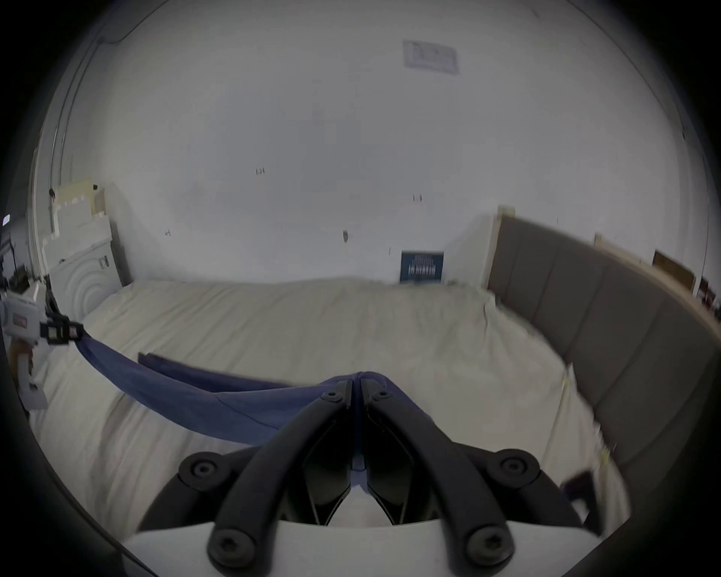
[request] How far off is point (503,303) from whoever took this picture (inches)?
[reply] 23.8 inches
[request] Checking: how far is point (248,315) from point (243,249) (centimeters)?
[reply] 38.8 centimeters
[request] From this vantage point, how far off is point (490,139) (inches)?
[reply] 23.4 inches
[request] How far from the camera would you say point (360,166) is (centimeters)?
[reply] 69.1 centimeters
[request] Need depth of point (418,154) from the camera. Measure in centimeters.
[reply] 65.7 centimeters
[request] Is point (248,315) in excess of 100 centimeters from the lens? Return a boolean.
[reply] False
